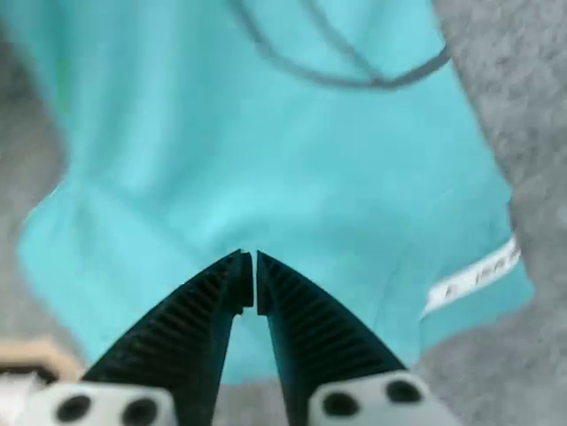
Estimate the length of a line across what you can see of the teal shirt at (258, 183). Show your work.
Physical span: about 19.1 cm
Endpoints: (60, 183), (507, 183)
Span in pixels = 507 - 60 = 447 px
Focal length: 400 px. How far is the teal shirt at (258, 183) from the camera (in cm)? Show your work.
Distance = focal length * physical span / span in pixels = 400 * 19.1 / 447 = 17.1 cm
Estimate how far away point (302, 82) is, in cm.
15.5
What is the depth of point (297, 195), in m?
0.175
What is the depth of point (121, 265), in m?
0.191
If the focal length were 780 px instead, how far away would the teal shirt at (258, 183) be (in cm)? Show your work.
Distance = focal length * physical span / span in pixels = 780 * 19.1 / 447 = 33.3 cm
